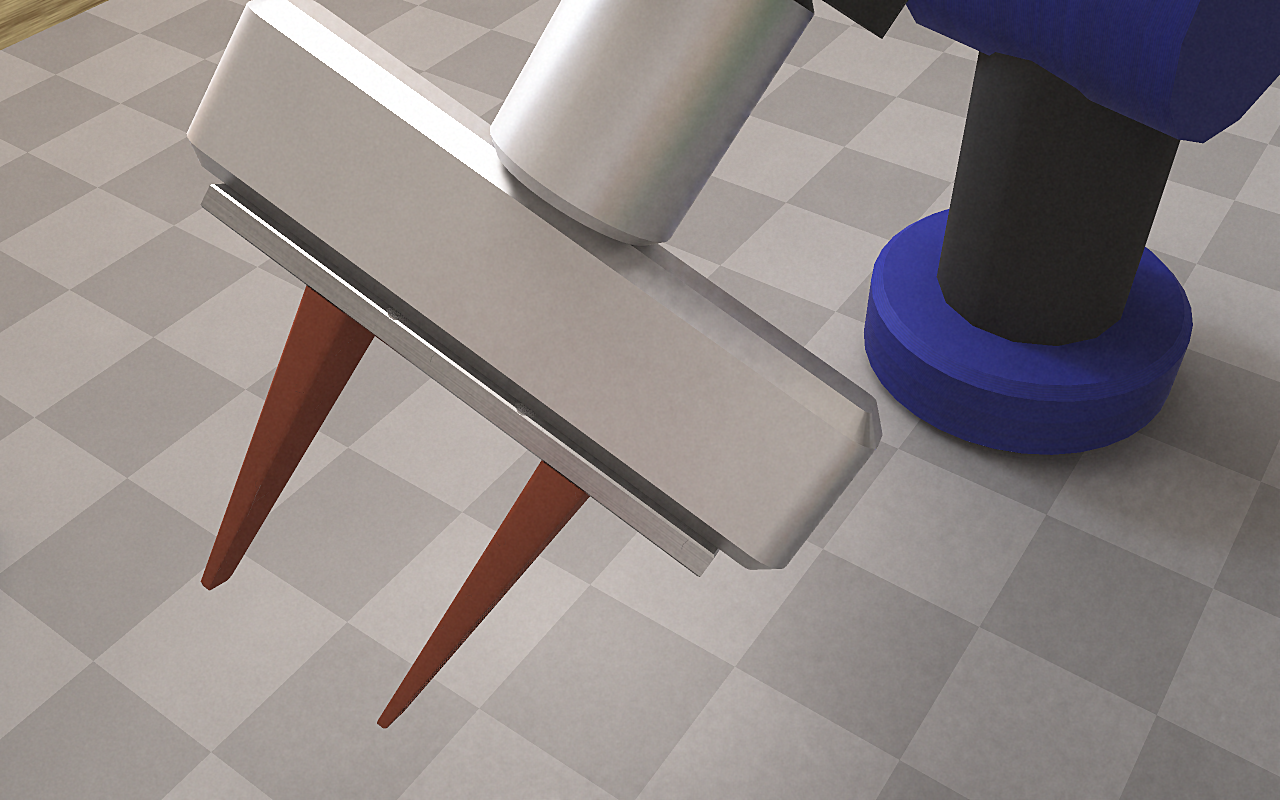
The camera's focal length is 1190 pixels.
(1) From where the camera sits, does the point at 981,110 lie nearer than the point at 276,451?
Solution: No
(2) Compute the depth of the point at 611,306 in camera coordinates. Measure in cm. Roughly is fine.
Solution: Around 23 cm
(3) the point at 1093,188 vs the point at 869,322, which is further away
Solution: The point at 869,322
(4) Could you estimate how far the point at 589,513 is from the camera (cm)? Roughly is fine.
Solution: Around 43 cm
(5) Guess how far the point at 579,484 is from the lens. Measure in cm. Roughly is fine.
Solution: Around 24 cm
